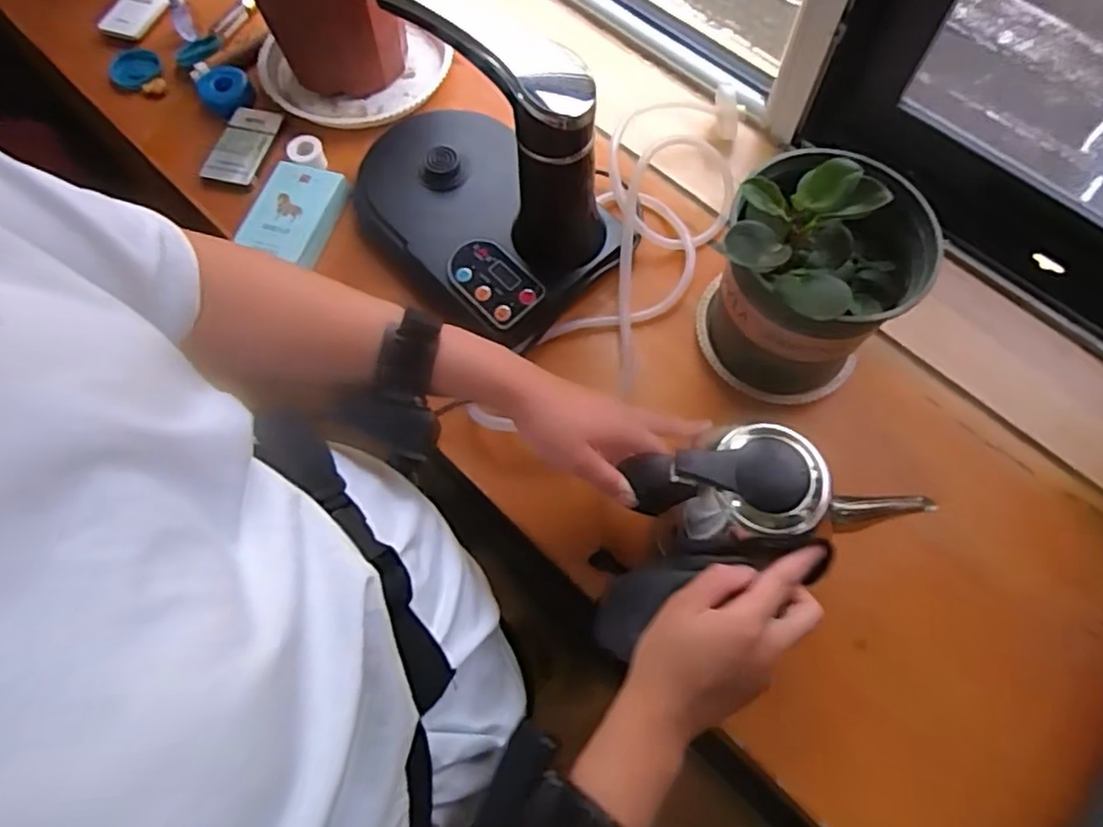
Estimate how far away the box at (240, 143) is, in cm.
72.4
